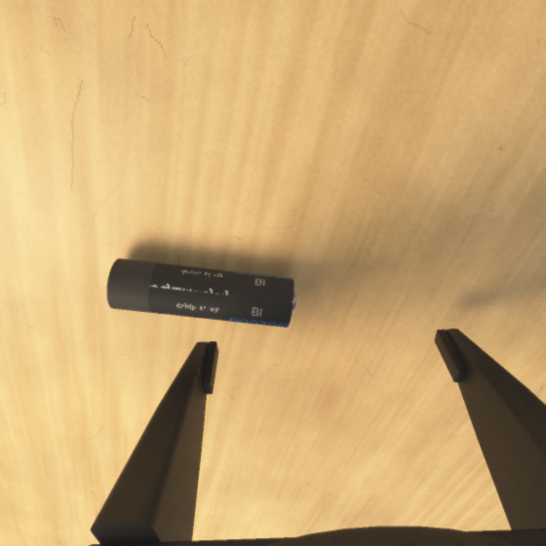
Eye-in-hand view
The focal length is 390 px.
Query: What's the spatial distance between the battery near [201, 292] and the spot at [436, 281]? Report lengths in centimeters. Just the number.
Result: 6.9
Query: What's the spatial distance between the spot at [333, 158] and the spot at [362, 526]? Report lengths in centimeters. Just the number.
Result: 19.9
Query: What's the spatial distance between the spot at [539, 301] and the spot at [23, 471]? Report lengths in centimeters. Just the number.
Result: 22.3
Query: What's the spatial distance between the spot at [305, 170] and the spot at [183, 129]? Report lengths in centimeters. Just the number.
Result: 3.1
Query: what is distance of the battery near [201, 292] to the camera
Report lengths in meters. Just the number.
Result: 0.104
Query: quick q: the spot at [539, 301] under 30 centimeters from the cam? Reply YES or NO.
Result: YES.
